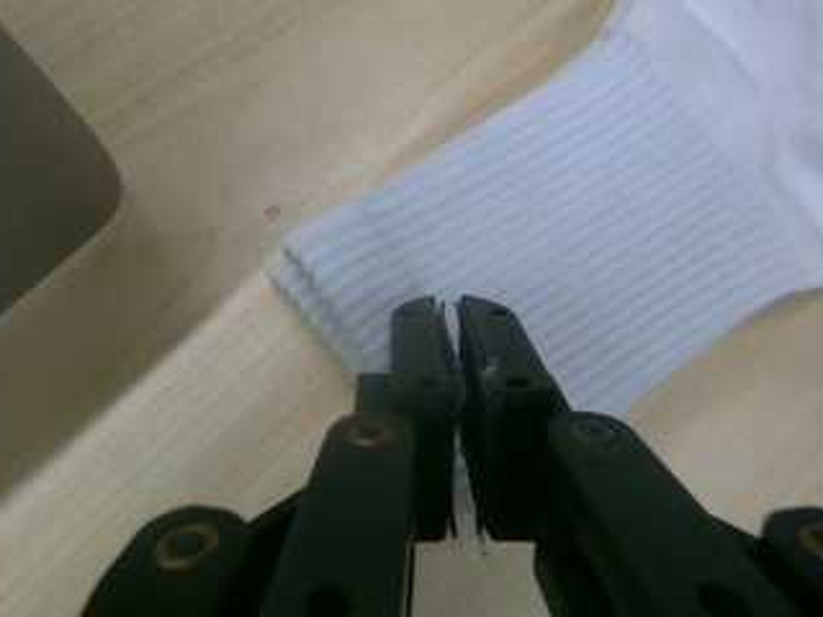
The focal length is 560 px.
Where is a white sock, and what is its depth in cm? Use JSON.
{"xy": [621, 219], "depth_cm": 12.7}
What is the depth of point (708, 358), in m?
0.141
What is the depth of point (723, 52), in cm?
13.8
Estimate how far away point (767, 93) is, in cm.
13.7
